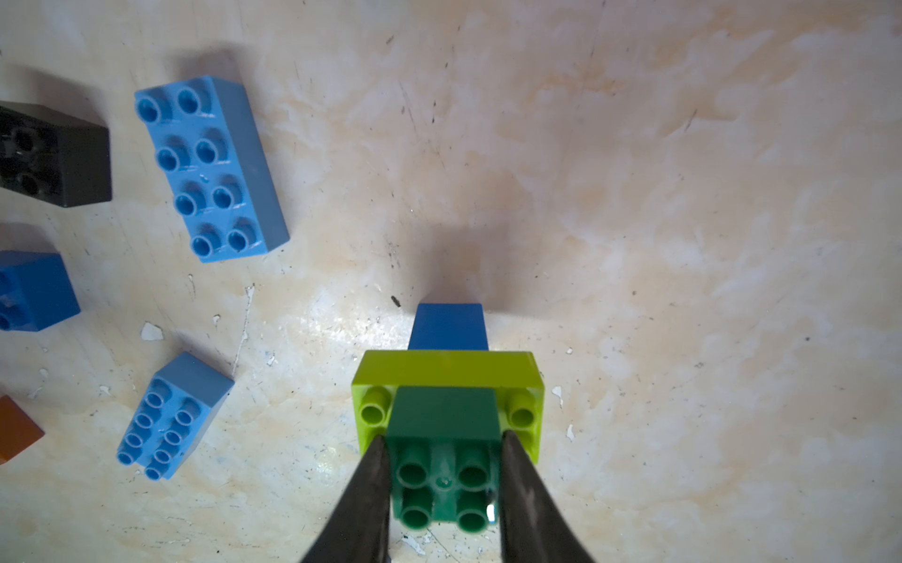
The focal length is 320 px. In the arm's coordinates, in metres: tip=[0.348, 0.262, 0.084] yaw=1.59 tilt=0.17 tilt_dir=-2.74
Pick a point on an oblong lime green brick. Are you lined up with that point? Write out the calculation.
Oblong lime green brick: pixel (447, 371)
Going straight down, the gripper lands at: (443, 452)
Offset right in the picture ≈ 0.000 m
Offset up in the picture ≈ 0.020 m
Picture right, in the arm's axes = (cos(yaw), sin(yaw)) = (cos(1.59), sin(1.59)) = (-0.019, 1.000)
Picture up, in the arm's axes = (-sin(yaw), cos(yaw)) = (-1.000, -0.019)
Move = offset right × picture right + offset up × picture up = 0.000 × (-0.019, 1.000) + 0.020 × (-1.000, -0.019) = (-0.020, 0.000) m
New position = tip + move = (0.348, 0.262) + (-0.020, 0.000) = (0.328, 0.262) m
Distance to move = √((-0.020)² + 0.000²) = 0.02000 m
Lined up (within 0.02 m)? 0.02000 ≥ 0.02, so no
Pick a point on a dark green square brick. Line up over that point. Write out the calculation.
Dark green square brick: pixel (445, 414)
Going straight down, the gripper lands at: (443, 452)
Offset right in the picture ≈ 0.001 m
Offset up in the picture ≈ 0.017 m
Picture right, in the arm's axes = (cos(yaw), sin(yaw)) = (cos(1.59), sin(1.59)) = (-0.019, 1.000)
Picture up, in the arm's axes = (-sin(yaw), cos(yaw)) = (-1.000, -0.019)
Move = offset right × picture right + offset up × picture up = 0.001 × (-0.019, 1.000) + 0.017 × (-1.000, -0.019) = (-0.017, 0.001) m
New position = tip + move = (0.348, 0.262) + (-0.017, 0.001) = (0.331, 0.263) m
Distance to move = √((-0.017)² + 0.001²) = 0.017 m
Lined up already (within 0.02 m)? 0.017 < 0.02, so yes
